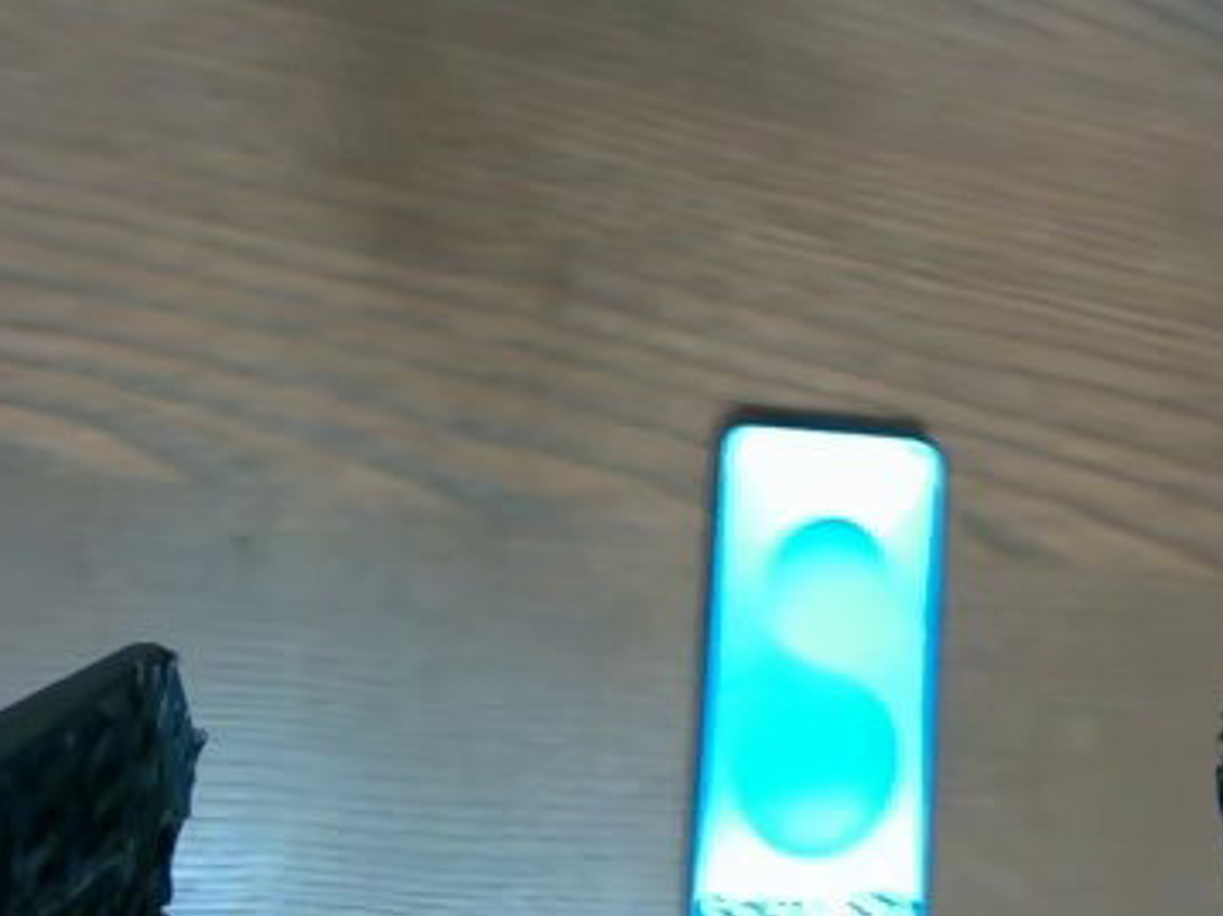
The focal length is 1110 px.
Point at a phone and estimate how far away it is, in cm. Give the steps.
Location: (831, 483)
Edges: (705, 677), (934, 686)
Apparent size = √((934 − 705)² + (686 − 677)²) = 229 px
Real size ≈ 7.4 cm
Depth = focal length × real size ÷ apparent size = 1110 × 7.4 ÷ 229 = 35.9 cm
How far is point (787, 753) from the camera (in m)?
0.33
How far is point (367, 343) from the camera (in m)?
0.32
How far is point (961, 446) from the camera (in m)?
0.38
